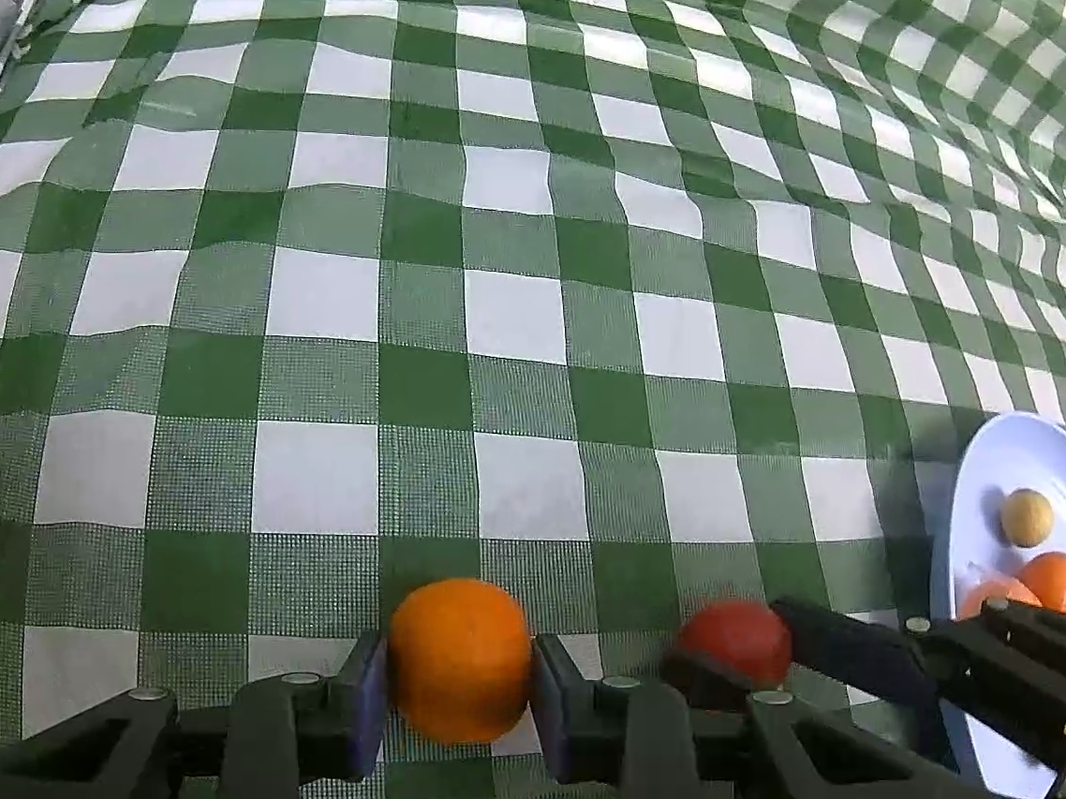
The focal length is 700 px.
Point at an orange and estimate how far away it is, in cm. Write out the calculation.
Location: (458, 640)
Endpoints: (457, 578), (463, 742)
Size in the image = sqrt((463 - 457)^2 + (742 - 578)^2) = 164 px
True size: about 3.5 cm
Distance = focal length * true size / size in the image = 700 * 3.5 / 164 = 14.9 cm
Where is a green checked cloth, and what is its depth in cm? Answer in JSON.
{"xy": [603, 238], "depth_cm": 24.1}
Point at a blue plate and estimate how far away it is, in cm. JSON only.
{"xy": [1020, 450], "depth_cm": 24.4}
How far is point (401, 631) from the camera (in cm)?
14.5
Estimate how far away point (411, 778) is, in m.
0.16
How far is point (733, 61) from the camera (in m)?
0.31
